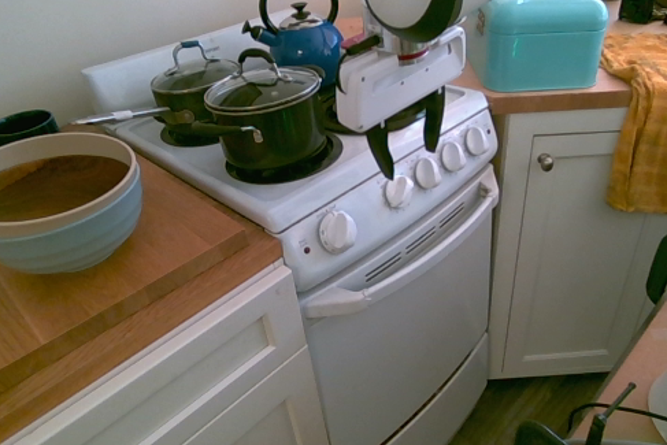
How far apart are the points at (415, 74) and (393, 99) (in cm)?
4.3
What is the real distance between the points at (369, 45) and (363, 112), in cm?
7.4
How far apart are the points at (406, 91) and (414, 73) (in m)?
0.023
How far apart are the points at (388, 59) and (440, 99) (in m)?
0.131
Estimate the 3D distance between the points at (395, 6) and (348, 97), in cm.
16.1
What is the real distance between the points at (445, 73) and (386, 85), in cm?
10.6
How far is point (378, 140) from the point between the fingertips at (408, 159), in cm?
8.4
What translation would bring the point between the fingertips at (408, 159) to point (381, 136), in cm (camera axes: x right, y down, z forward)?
-3.9, -2.2, -7.6
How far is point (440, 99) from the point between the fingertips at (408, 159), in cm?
9.1
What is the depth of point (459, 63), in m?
0.707
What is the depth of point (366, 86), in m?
0.608
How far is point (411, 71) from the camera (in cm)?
65.1
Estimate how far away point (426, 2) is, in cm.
45.0
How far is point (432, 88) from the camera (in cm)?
68.9
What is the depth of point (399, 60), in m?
0.626
